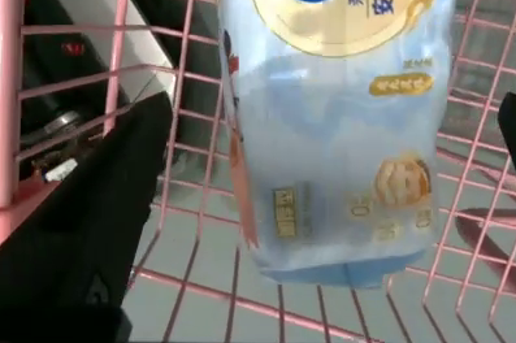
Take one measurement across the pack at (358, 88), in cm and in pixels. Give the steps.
Physical span ≈ 7.8 cm
Opposite edges: (224, 88), (447, 88)
Span in the image = 447 - 224 = 223 px
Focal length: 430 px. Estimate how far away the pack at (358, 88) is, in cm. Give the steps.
Distance = focal length · physical span / span in the image = 430 · 7.8 / 223 = 15.0 cm
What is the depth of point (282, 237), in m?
0.157
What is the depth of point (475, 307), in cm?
88.9
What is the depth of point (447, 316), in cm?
90.1
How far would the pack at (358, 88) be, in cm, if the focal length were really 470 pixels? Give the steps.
Distance = focal length · physical span / span in the image = 470 · 7.8 / 223 = 16.4 cm
